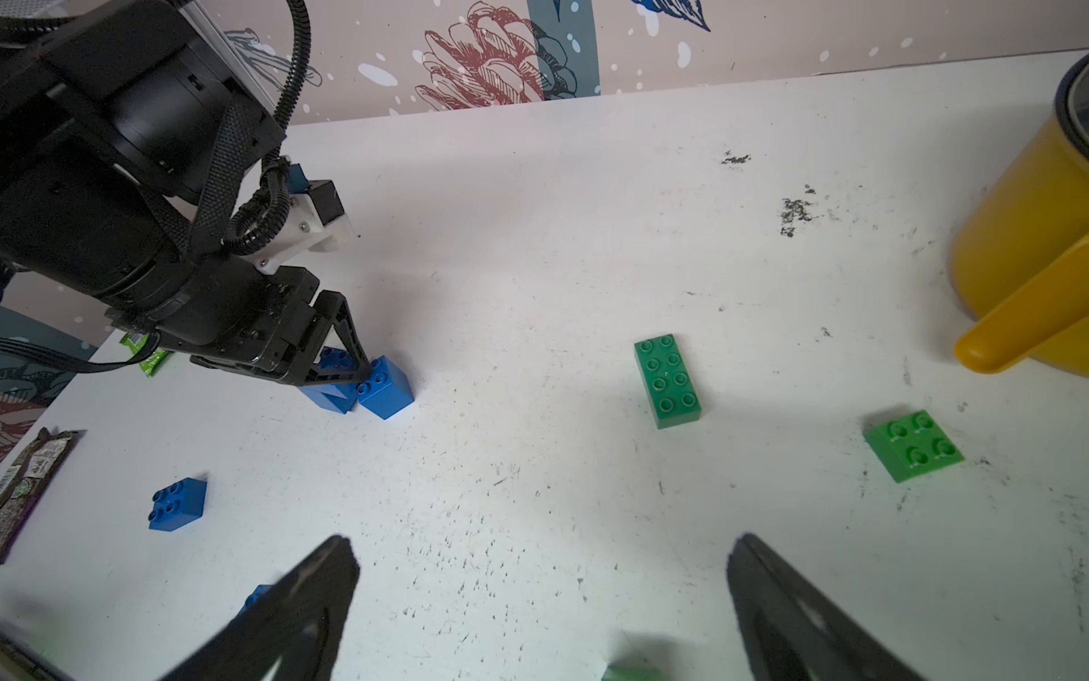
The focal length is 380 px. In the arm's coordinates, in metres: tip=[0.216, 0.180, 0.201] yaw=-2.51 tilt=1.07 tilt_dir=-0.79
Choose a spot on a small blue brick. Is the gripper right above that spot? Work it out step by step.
Small blue brick: at (179, 502)
Going straight down, the gripper lands at: (617, 589)
Gap right in the image ≈ -0.375 m
Gap up in the image ≈ 0.059 m
Image right, in the arm's axes = (cos(yaw), sin(yaw)) = (cos(-2.51), sin(-2.51)) = (-0.807, -0.590)
Image up, in the arm's axes = (-sin(yaw), cos(yaw)) = (0.590, -0.807)
Move = gap right × image right + gap up × image up = -0.375 × (-0.807, -0.590) + 0.059 × (0.590, -0.807) = (0.337, 0.174) m
Target = tip + move = (0.216, 0.180) + (0.337, 0.174) = (0.553, 0.354) m
Length of the move = √(0.337² + 0.174²) = 0.379 m
Lined up (within 0.02 m)? 0.379 ≥ 0.02, so no
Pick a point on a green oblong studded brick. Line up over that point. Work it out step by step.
Green oblong studded brick: at (667, 381)
Going straight down, the gripper lands at: (617, 589)
Gap right in the image ≈ 0.052 m
Gap up in the image ≈ 0.125 m
Image right, in the arm's axes = (cos(yaw), sin(yaw)) = (cos(-2.51), sin(-2.51)) = (-0.807, -0.590)
Image up, in the arm's axes = (-sin(yaw), cos(yaw)) = (0.590, -0.807)
Move = gap right × image right + gap up × image up = 0.052 × (-0.807, -0.590) + 0.125 × (0.590, -0.807) = (0.032, -0.132) m
Target = tip + move = (0.216, 0.180) + (0.032, -0.132) = (0.248, 0.048) m
Length of the move = √(0.032² + (-0.132)²) = 0.136 m
Lined up before moving (within 0.02 m)? 0.136 ≥ 0.02, so no
